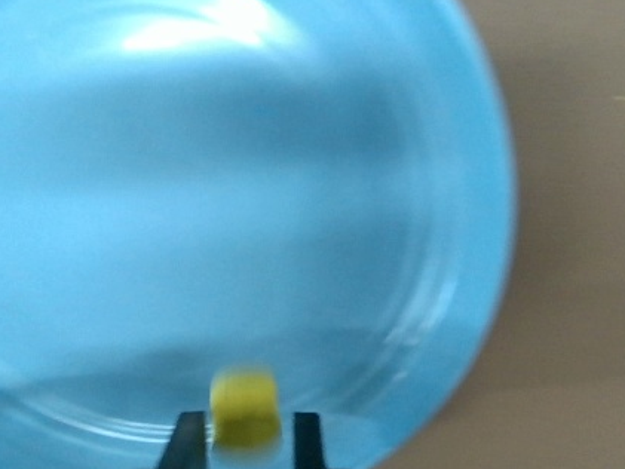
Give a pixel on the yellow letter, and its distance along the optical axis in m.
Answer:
(242, 405), 0.148 m

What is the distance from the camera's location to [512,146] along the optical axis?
6.67 inches

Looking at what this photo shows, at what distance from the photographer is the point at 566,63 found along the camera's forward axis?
16.2cm

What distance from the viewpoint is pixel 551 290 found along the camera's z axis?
0.185 m

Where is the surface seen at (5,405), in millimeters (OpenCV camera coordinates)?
(-98, 55, 179)

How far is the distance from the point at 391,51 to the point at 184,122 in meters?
0.058

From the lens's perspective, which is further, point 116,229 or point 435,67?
point 116,229

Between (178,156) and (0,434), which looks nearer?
(178,156)

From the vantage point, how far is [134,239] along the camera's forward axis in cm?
16.6

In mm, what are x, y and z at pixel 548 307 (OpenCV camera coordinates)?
(75, 23, 187)

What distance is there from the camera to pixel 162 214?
164 mm

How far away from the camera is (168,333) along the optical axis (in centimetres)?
17.6

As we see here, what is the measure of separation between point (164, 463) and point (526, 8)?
0.488ft

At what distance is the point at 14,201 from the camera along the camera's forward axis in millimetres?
161

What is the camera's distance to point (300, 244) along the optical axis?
0.169 meters

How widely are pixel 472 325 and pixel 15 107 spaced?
5.53 inches

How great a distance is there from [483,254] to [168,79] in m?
0.097
